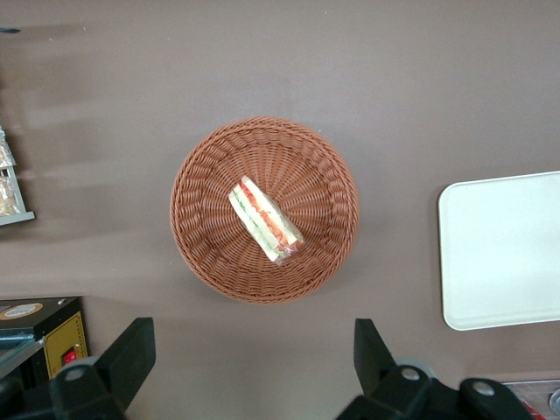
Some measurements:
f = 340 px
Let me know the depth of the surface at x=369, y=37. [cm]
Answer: 53.8
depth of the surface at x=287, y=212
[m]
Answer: 0.567
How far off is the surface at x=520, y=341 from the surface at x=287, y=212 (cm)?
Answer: 49.0
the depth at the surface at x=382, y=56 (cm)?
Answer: 54.2
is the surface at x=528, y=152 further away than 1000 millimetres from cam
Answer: no
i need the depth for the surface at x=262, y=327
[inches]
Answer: 24.3
